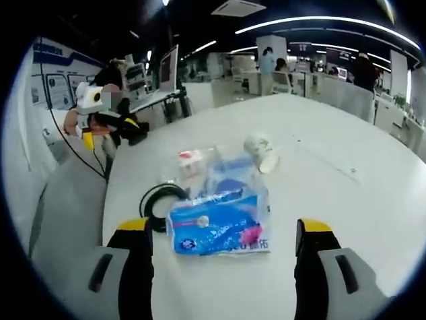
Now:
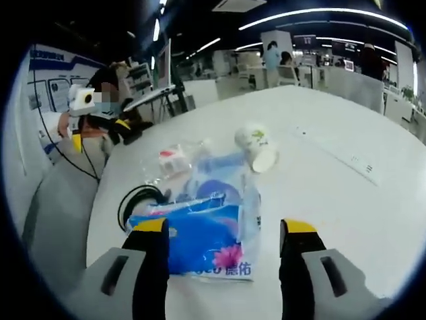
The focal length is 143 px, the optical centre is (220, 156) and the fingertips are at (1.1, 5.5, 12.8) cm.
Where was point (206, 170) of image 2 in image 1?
[221, 171]
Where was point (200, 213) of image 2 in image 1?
[227, 203]
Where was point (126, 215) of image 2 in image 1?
[148, 210]
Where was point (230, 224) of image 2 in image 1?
[250, 210]
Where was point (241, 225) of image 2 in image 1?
[258, 210]
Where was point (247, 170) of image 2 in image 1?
[256, 171]
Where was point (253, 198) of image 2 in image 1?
[263, 192]
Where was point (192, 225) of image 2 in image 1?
[221, 212]
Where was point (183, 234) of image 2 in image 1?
[214, 220]
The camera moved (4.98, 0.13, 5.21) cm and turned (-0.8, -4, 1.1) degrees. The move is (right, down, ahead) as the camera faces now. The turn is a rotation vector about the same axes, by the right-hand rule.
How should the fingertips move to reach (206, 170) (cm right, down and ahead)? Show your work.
Same point in image 1: (221, 171)
Lens distortion: small
Corrected for the turn = (221, 171) rotated by (0.8, 4, -1.1) degrees = (231, 169)
Disparity in x = 231 - 206 = 25 px
Pixels from centre = 231 - 220 = 11 px
Depth = (focal length * move right - pixels from centre * move ahead) / disparity = (143 * 4.98 - 11 * 5.21) / 25 = (712.14 - 57.31) / 25 = 654.83 / 25 = 26.2 cm
Right of the camera = (x - centre x) * depth / focal length = (206 - 220) * 26.2 / 143 = -2.6 cm
Down from the camera = (y - centre y) * depth / focal length = (170 - 156) * 26.2 / 143 = 2.6 cm
From the fingertips = (right, down, depth) - fingertips = (-2.6, 2.6, 26.2) - (1.1, 5.5, 12.8) = (-3.7, -2.9, 13.4) cm
If I closed now, would that point be between the fingertips? no
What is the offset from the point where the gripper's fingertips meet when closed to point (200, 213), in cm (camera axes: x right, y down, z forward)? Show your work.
Same point in image 1: (227, 203)
Lens distortion: small
Corrected for the turn = (227, 203) rotated by (0.8, 4, -1.1) degrees = (238, 201)
Disparity in x = 238 - 200 = 38 px
Pixels from centre = 238 - 220 = 18 px
Depth = (focal length * move right - pixels from centre * move ahead) / disparity = (143 * 4.98 - 18 * 5.21) / 38 = (712.14 - 93.78) / 38 = 618.36 / 38 = 16.3 cm
Right of the camera ≈ -2.5 cm
Down from the camera ≈ 6.9 cm
From the fingertips = (right, down, depth) - fingertips = (-2.5, 6.9, 16.3) - (1.1, 5.5, 12.8) = (-3.6, 1.4, 3.5) cm
If I closed now, would that point be between the fingertips? no
